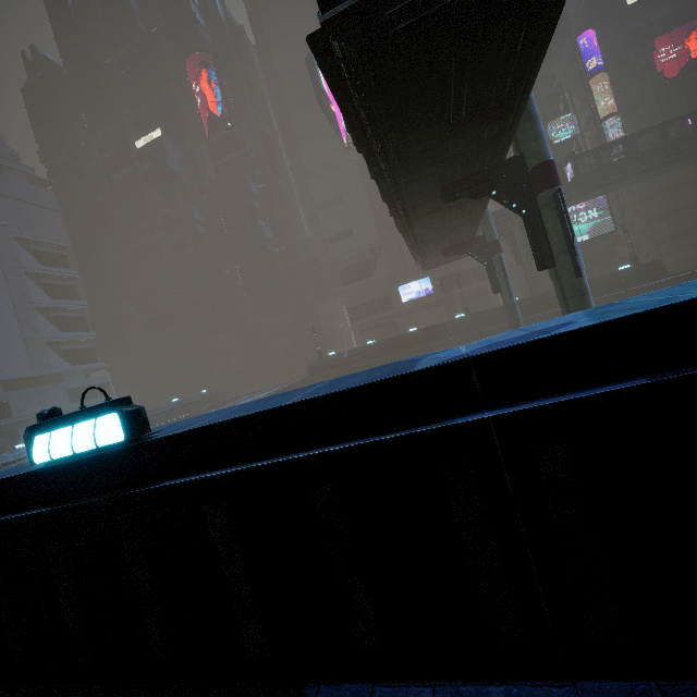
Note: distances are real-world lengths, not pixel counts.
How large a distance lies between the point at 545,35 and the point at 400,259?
50170 millimetres

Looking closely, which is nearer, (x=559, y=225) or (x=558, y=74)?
(x=559, y=225)

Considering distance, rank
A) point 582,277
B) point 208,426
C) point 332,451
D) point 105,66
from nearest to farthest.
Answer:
point 332,451, point 208,426, point 582,277, point 105,66

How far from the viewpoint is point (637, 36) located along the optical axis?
43219 millimetres

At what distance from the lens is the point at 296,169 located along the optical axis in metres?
64.2

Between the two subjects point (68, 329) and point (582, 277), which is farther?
point (68, 329)

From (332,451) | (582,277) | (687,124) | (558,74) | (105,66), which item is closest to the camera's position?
(332,451)

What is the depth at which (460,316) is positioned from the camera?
43.6 metres

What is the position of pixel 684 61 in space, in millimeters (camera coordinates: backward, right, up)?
(-41250, 39768, 33967)

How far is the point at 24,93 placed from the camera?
233ft

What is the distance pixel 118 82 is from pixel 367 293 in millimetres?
66476

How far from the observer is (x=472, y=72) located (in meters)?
8.82

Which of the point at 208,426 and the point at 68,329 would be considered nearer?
the point at 208,426

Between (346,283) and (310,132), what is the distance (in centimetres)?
2674

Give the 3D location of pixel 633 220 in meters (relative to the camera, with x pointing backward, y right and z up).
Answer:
(-50.78, 41.50, 18.65)

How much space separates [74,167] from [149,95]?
75.8ft

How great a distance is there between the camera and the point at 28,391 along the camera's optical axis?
174 ft

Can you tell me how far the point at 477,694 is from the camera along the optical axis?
2148 millimetres

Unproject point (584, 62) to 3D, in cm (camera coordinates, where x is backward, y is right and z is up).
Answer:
(-4912, 3324, 4030)

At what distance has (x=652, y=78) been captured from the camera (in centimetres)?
4231

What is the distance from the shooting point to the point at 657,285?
119 feet

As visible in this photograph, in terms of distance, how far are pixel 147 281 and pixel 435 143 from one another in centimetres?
7335

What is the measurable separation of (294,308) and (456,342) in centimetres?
3167
